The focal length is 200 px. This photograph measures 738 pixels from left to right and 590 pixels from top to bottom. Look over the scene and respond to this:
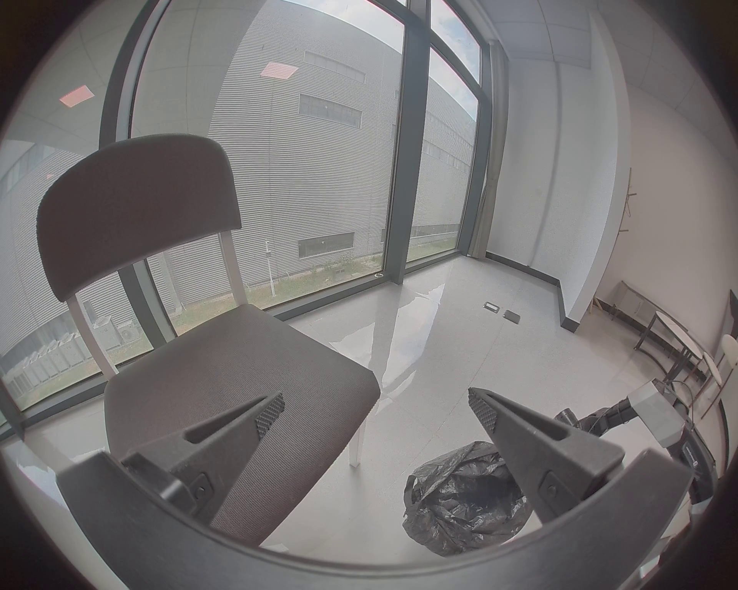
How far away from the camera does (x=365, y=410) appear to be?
0.244 meters

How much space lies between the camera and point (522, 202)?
75.60 inches

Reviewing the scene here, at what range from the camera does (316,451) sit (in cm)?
18.1

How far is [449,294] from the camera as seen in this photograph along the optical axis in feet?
4.852

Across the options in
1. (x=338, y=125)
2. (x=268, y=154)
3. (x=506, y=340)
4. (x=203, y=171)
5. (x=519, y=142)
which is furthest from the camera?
(x=519, y=142)

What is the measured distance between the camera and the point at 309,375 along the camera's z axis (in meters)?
0.271

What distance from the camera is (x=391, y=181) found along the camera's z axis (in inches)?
49.34

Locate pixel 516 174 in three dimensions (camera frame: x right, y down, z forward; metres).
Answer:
(1.810, -1.486, 1.832)

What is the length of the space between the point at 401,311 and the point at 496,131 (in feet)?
7.778

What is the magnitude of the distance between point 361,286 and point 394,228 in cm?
48.0

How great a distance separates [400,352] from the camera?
0.929 metres

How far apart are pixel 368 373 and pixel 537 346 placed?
4.135 feet

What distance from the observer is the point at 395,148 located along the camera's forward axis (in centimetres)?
114.4

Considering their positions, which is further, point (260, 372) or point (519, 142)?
point (519, 142)

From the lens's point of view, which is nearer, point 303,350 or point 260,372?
point 260,372

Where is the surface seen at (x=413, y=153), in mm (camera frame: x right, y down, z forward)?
(289, -914, 1089)

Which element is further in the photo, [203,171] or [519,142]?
[519,142]

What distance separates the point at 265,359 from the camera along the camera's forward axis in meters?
0.285

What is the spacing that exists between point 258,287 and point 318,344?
2.513 ft

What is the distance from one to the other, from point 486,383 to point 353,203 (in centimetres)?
119.0

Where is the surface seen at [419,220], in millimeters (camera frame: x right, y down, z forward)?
(452, -654, 1636)

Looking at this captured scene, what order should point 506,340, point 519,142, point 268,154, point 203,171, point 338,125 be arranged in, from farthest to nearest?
point 519,142 > point 506,340 > point 338,125 > point 268,154 > point 203,171

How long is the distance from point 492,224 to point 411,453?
8.932ft
